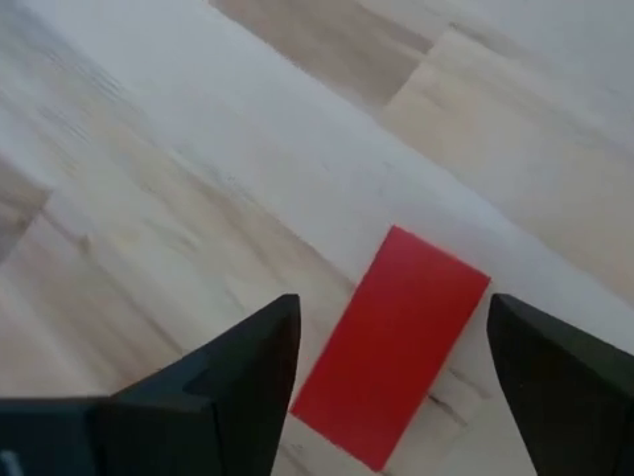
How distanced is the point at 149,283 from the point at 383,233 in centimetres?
8.1

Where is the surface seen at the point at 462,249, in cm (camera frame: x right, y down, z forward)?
(4.2, 0.3, 12.0)

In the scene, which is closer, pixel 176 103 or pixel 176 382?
pixel 176 382

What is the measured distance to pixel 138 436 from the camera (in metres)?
0.041

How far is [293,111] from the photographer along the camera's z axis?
0.458ft

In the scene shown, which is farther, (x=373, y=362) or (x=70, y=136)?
(x=70, y=136)

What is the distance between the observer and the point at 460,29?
12.6 cm

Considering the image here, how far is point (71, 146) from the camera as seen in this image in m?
0.165

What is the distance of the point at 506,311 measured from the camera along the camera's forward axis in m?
0.091

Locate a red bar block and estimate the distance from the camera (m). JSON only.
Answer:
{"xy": [390, 347], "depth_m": 0.112}

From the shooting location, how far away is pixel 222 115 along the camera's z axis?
0.483ft

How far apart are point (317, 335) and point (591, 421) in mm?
80

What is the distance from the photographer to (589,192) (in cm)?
11.1

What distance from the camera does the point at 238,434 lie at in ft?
0.214

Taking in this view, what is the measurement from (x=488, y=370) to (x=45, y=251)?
157 millimetres

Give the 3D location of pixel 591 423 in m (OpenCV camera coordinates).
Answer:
(0.043, 0.029, 0.063)

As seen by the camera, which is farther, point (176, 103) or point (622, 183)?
point (176, 103)

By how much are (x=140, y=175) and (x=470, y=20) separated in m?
0.120
